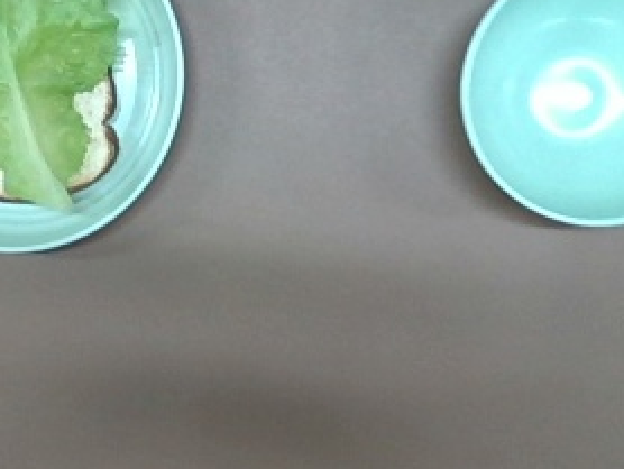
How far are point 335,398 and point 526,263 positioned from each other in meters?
0.133

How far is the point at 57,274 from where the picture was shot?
0.505m

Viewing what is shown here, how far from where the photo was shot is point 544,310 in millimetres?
509

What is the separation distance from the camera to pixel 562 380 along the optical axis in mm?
513

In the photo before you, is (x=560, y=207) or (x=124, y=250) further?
(x=124, y=250)

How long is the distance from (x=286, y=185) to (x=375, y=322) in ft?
0.309

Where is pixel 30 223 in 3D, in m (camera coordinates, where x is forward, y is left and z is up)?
(0.489, 0.163, 0.007)

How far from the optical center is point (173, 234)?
1.652 ft

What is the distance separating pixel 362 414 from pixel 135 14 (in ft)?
0.864

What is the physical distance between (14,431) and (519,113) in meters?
0.348

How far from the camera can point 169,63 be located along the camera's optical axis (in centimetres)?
47.6

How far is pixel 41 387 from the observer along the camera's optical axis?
0.512m

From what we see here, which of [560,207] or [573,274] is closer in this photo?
[560,207]

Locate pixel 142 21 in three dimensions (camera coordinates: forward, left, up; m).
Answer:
(0.478, 0.095, 0.120)

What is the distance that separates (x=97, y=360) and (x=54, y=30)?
0.193m

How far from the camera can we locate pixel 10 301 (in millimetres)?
506

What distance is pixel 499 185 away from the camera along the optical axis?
502 millimetres

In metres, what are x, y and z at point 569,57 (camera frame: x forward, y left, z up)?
(0.481, -0.136, 0.096)

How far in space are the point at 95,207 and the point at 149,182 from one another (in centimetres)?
3.5

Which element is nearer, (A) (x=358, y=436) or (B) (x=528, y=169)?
(B) (x=528, y=169)

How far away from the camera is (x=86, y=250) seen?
504 millimetres
